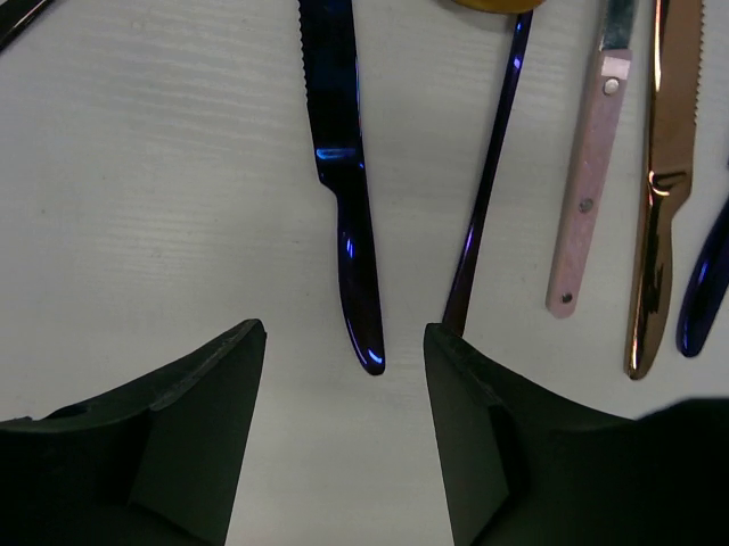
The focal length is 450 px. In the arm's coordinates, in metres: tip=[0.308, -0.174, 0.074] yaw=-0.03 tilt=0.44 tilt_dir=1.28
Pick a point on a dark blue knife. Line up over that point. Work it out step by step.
Dark blue knife: pixel (340, 148)
Going straight down, the gripper lands at: (333, 266)
Offset right in the picture ≈ 0.003 m
Offset up in the picture ≈ 0.051 m
Picture right, in the arm's axes = (cos(yaw), sin(yaw)) = (cos(-0.03), sin(-0.03)) = (1.000, -0.030)
Picture up, in the arm's axes = (-sin(yaw), cos(yaw)) = (0.030, 1.000)
Move = offset right · picture right + offset up · picture up = 0.003 · (1.000, -0.030) + 0.051 · (0.030, 1.000) = (0.005, 0.051) m
New position = tip + move = (0.308, -0.174) + (0.005, 0.051) = (0.313, -0.123) m
Length of the move = √(0.005² + 0.051²) = 0.051 m
Lined up before the move (within 0.02 m)? 0.051 ≥ 0.02, so no
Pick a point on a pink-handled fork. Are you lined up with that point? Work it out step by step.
Pink-handled fork: pixel (587, 205)
Going straight down, the gripper lands at: (333, 266)
Offset right in the picture ≈ 0.105 m
Offset up in the picture ≈ 0.028 m
Picture right, in the arm's axes = (cos(yaw), sin(yaw)) = (cos(-0.03), sin(-0.03)) = (1.000, -0.030)
Picture up, in the arm's axes = (-sin(yaw), cos(yaw)) = (0.030, 1.000)
Move = offset right · picture right + offset up · picture up = 0.105 · (1.000, -0.030) + 0.028 · (0.030, 1.000) = (0.106, 0.025) m
New position = tip + move = (0.308, -0.174) + (0.106, 0.025) = (0.414, -0.149) m
Length of the move = √(0.106² + 0.025²) = 0.109 m
Lined up (within 0.02 m)? 0.109 ≥ 0.02, so no
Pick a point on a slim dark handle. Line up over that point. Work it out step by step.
Slim dark handle: pixel (490, 183)
Going straight down, the gripper lands at: (333, 266)
Offset right in the picture ≈ 0.065 m
Offset up in the picture ≈ 0.036 m
Picture right, in the arm's axes = (cos(yaw), sin(yaw)) = (cos(-0.03), sin(-0.03)) = (1.000, -0.030)
Picture up, in the arm's axes = (-sin(yaw), cos(yaw)) = (0.030, 1.000)
Move = offset right · picture right + offset up · picture up = 0.065 · (1.000, -0.030) + 0.036 · (0.030, 1.000) = (0.066, 0.034) m
New position = tip + move = (0.308, -0.174) + (0.066, 0.034) = (0.374, -0.140) m
Length of the move = √(0.066² + 0.034²) = 0.074 m
Lined up before the move (within 0.02 m)? 0.074 ≥ 0.02, so no
